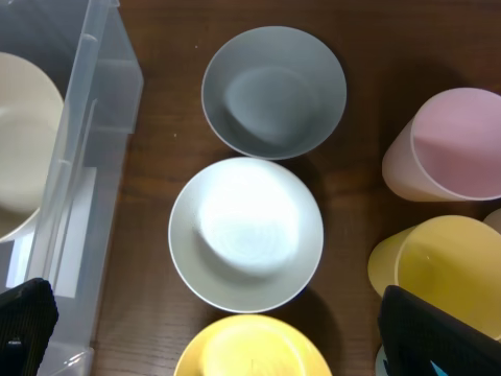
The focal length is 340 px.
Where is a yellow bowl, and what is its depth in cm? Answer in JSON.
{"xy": [248, 345], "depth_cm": 28.7}
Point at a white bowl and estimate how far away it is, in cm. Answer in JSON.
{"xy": [246, 228], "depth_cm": 30.4}
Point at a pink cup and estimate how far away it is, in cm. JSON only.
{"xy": [461, 155], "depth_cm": 27.3}
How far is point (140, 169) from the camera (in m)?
0.329
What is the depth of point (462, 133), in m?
0.262
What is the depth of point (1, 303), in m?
0.078
